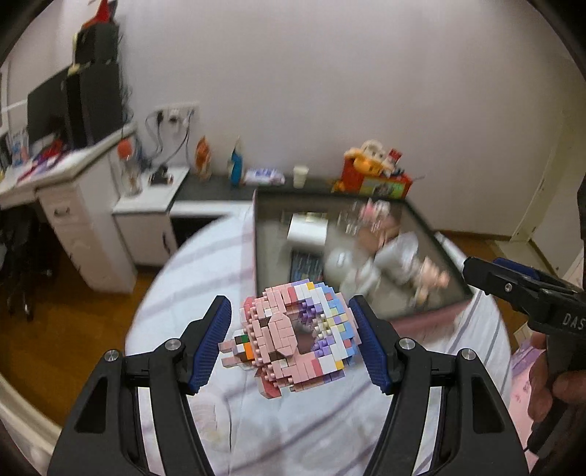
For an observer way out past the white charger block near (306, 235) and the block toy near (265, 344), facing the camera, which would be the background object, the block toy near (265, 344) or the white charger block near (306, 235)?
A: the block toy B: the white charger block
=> A
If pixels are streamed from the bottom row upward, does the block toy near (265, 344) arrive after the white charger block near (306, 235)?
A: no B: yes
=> A
